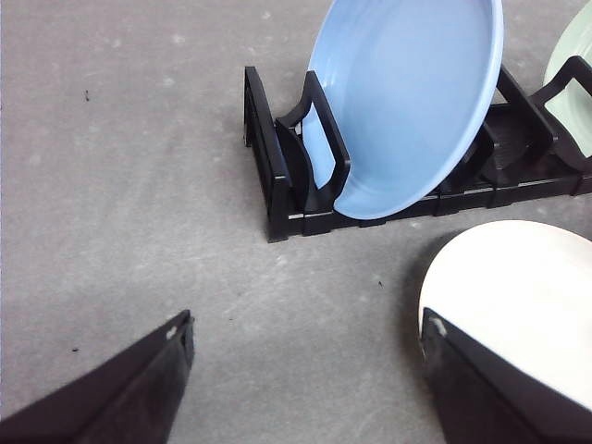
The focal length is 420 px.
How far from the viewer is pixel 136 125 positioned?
1.307ft

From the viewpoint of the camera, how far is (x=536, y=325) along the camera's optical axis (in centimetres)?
32.5

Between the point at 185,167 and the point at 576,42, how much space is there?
408 millimetres

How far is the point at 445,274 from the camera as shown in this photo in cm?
32.4

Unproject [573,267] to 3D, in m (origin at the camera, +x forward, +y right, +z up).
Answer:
(0.348, 0.219, -0.038)

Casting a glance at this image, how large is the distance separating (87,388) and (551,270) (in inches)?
14.27

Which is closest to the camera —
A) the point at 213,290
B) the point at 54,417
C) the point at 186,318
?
the point at 54,417

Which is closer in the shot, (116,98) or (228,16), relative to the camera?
(116,98)

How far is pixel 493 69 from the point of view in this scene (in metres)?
0.233

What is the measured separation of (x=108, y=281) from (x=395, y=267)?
0.220m

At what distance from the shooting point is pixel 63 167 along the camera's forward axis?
36.0 centimetres

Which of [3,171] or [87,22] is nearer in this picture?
[3,171]

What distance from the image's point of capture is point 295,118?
0.380 meters

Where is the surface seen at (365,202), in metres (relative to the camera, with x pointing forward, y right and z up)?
(0.324, 0.045, 0.015)

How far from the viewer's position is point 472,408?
0.303ft

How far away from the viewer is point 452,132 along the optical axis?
259 mm

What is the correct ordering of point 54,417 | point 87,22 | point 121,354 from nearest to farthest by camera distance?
point 54,417 → point 121,354 → point 87,22

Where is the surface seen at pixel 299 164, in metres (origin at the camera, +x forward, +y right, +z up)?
(0.364, -0.008, 0.050)

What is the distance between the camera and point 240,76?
0.459 metres

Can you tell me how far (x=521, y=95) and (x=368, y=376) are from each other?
0.876ft

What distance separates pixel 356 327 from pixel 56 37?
440 millimetres

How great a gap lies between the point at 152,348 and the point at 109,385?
0.053ft

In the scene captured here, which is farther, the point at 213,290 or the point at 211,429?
the point at 213,290
